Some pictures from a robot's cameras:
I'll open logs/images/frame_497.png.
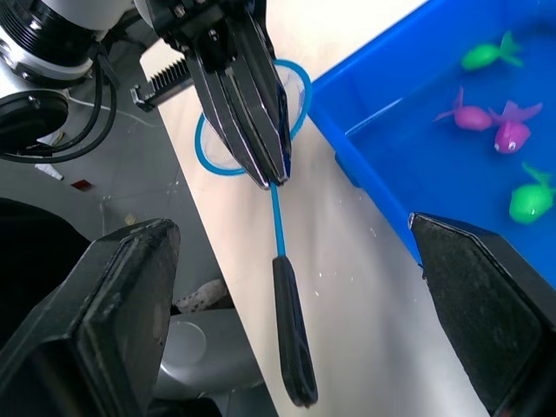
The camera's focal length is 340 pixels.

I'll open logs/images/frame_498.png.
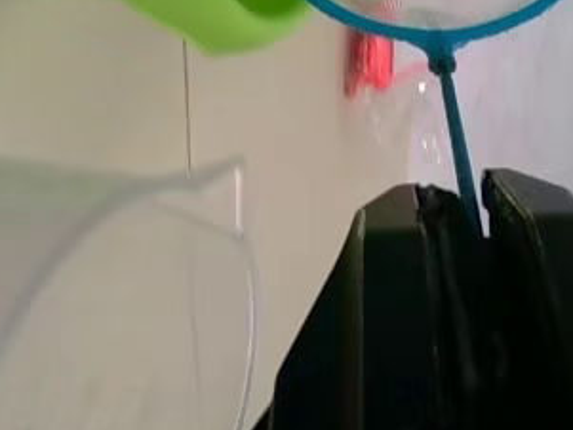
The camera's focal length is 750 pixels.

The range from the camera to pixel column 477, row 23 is 16.1cm.
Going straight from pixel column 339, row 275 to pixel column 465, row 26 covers 10.7cm.
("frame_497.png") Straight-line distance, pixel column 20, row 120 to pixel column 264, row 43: 21.7cm.
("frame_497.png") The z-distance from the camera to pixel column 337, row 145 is 20.7cm.
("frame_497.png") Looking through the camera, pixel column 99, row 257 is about 6.7cm away.
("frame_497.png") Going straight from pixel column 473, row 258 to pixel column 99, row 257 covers 7.6cm.
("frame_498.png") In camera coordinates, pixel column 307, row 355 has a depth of 6.6cm.
